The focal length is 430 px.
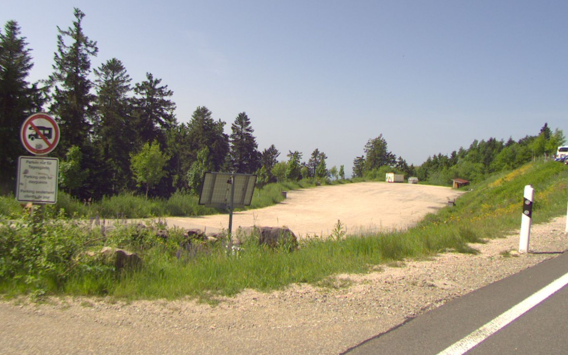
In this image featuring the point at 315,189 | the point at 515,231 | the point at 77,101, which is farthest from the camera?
the point at 315,189

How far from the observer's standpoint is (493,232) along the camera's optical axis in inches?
353

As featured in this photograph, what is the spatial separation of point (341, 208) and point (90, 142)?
32.8m

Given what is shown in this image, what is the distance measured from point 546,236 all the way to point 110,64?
6405 centimetres

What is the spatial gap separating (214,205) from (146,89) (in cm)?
5813

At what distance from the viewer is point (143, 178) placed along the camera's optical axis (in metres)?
29.7

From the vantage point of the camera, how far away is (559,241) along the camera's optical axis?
831 centimetres

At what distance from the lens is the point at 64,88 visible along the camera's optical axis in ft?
153

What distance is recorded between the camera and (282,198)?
56.9 meters

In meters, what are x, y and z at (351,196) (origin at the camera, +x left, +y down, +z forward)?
(-10.13, 2.80, 67.18)

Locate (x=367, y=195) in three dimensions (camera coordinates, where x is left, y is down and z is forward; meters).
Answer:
(-13.62, 2.73, 72.96)

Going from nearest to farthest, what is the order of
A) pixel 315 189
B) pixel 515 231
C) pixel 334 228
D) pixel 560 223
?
pixel 515 231
pixel 560 223
pixel 334 228
pixel 315 189

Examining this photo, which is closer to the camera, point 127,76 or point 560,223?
point 560,223

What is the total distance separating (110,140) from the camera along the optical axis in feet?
200

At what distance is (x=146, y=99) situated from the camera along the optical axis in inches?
2592

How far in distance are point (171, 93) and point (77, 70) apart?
20.6 m

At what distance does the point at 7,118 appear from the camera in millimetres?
40013

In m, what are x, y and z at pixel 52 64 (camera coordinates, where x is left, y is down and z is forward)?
(27.17, -12.77, 47.83)

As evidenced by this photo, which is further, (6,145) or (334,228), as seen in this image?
(6,145)

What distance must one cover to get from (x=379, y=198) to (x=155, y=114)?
36473mm

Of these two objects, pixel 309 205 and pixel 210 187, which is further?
pixel 309 205

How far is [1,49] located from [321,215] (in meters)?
35.0

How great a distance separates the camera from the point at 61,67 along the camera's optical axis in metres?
46.4
